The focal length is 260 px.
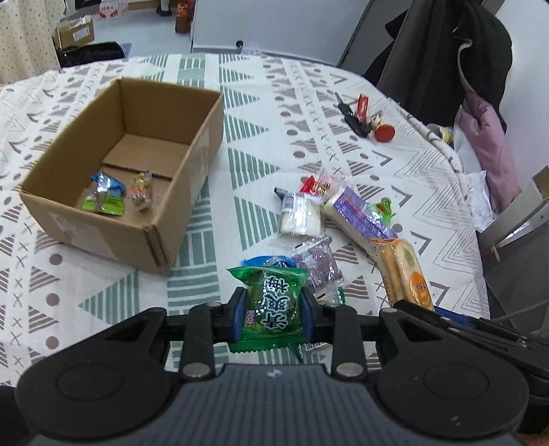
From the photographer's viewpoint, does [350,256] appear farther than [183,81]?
No

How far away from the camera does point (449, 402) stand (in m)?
0.04

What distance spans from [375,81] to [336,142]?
0.44m

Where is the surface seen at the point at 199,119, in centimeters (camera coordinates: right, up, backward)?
(-9.7, 13.5, -31.1)

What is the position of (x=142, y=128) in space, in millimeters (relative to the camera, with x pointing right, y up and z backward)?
(-191, 138, -328)

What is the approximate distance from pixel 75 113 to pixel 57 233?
296 mm

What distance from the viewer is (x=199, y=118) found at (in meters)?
0.31

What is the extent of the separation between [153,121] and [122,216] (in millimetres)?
144

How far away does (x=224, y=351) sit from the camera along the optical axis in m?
0.23

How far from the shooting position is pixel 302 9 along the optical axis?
113.0 cm

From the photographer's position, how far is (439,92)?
54.8 centimetres

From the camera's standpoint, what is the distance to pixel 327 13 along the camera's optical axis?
115.9cm

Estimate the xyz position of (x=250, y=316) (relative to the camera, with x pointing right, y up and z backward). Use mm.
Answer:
(-13, -49, -130)

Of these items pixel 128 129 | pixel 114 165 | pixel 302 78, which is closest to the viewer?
pixel 114 165

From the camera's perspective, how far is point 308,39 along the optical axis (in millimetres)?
1329

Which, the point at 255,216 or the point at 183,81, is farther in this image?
the point at 183,81

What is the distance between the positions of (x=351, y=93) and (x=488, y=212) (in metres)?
0.45

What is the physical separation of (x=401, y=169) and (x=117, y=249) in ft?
1.51

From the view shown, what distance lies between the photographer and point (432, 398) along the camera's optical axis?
42 millimetres

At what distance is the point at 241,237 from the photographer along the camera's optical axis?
298mm

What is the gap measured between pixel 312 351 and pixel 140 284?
0.635 feet

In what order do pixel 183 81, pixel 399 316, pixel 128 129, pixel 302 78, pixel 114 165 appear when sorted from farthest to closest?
pixel 302 78
pixel 183 81
pixel 128 129
pixel 114 165
pixel 399 316

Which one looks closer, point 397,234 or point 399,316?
point 399,316
